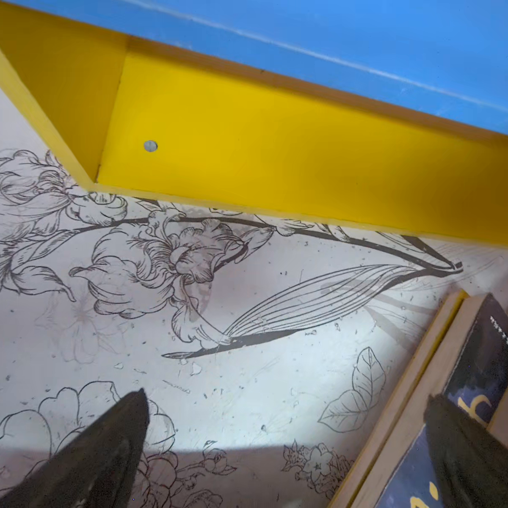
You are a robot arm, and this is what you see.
Input: To get to the dark-blue paperback at pixel <479, 352>, must the yellow base strip at pixel <334, 167> move right or left in the picture?
Output: Right
Input: The yellow base strip at pixel <334, 167> remains still. In the picture, must the dark-blue paperback at pixel <479, 352> travel down or up to get to it?
Output: Up
